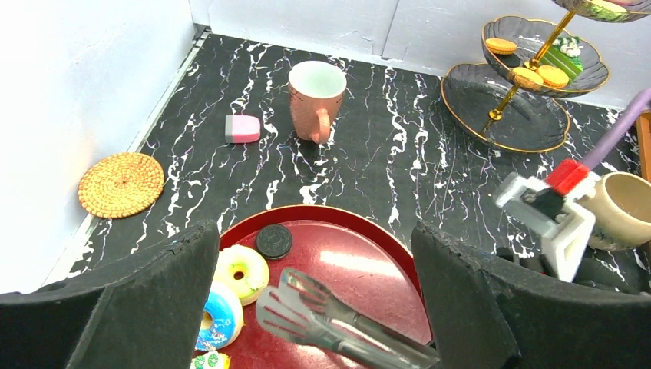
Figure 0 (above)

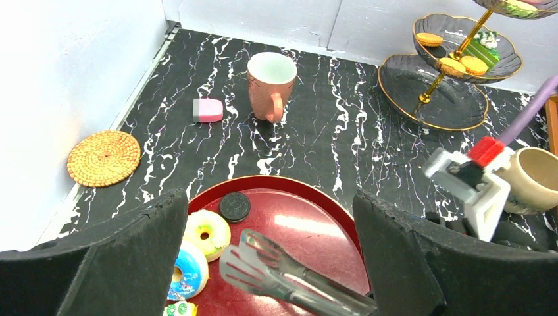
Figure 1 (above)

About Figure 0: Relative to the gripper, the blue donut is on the left.
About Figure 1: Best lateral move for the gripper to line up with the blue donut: left.
